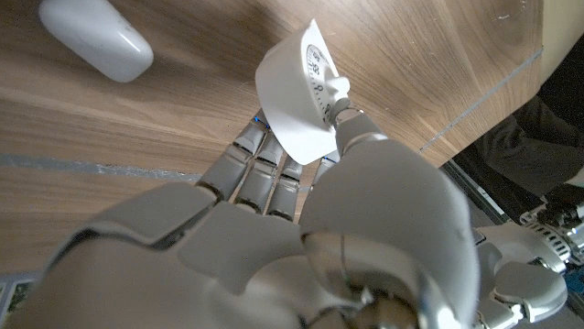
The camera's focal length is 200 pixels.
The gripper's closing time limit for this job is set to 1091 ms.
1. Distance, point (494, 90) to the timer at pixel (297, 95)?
59.2 centimetres
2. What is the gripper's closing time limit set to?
1091 ms
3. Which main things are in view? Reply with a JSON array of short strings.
["robot hand", "white timer with a dial", "smooth white rounded object", "wood-grain tabletop", "second robot hand"]
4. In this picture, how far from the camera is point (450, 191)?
5.6 centimetres
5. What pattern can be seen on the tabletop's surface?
The tabletop has a brown wood-grain pattern.
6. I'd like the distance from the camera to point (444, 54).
32.8 centimetres
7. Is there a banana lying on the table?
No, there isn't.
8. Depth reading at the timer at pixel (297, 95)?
11.5 centimetres
